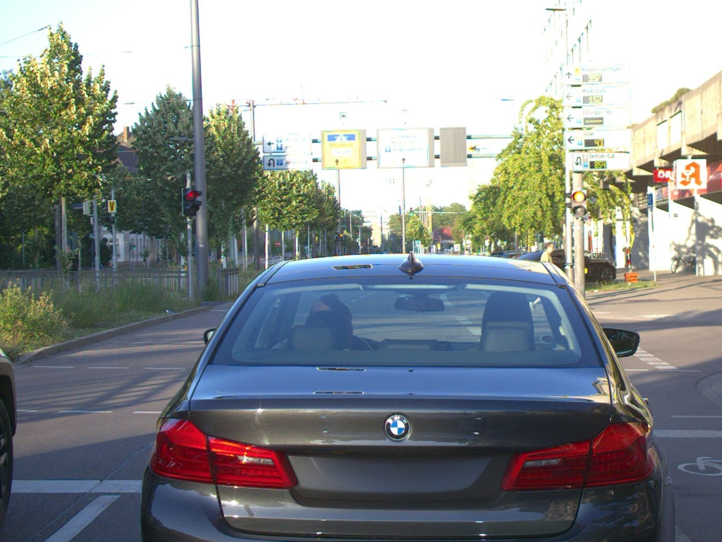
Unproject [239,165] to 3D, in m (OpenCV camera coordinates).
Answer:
(-4.85, -4.19, 61.92)

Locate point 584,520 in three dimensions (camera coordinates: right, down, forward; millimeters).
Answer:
(662, 736, 4581)

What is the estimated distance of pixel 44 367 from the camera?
62.2 feet

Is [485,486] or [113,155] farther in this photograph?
[113,155]

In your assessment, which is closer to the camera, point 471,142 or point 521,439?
point 521,439

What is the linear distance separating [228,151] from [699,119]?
16.8 m

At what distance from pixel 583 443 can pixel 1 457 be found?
14.1 feet

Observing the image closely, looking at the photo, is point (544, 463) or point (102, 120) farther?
point (102, 120)

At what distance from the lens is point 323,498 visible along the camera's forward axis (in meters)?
4.50

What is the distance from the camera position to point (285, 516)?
182 inches

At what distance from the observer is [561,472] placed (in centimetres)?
462

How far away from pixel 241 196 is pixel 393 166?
45.4 feet

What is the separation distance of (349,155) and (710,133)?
25.7 m

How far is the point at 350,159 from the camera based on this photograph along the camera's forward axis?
2960 inches

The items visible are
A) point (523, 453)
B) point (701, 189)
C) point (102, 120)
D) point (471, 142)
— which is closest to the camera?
point (523, 453)

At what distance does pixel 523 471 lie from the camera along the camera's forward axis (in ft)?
15.0

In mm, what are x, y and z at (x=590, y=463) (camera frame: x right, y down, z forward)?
(684, 569, 4601)

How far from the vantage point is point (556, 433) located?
4579 millimetres

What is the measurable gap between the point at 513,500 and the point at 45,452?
7.41 meters

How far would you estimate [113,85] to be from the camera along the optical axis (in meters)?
34.7

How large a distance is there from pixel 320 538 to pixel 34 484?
5.63 meters

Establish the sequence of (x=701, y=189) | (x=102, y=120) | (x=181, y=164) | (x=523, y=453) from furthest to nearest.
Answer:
(x=701, y=189), (x=181, y=164), (x=102, y=120), (x=523, y=453)

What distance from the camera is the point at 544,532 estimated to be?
4.58 m
